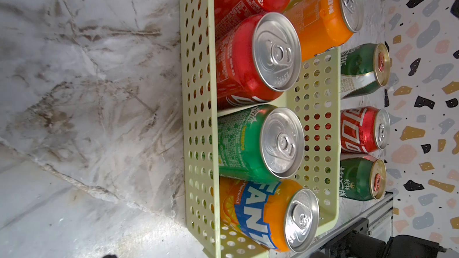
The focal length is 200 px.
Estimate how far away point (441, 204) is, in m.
0.569
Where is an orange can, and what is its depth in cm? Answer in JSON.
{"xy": [326, 12], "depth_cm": 20.1}
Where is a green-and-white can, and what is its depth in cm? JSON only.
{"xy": [365, 62], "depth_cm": 26.3}
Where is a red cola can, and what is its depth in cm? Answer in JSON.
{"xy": [258, 51], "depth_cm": 14.4}
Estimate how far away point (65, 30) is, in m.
0.174
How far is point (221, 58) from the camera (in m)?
0.164
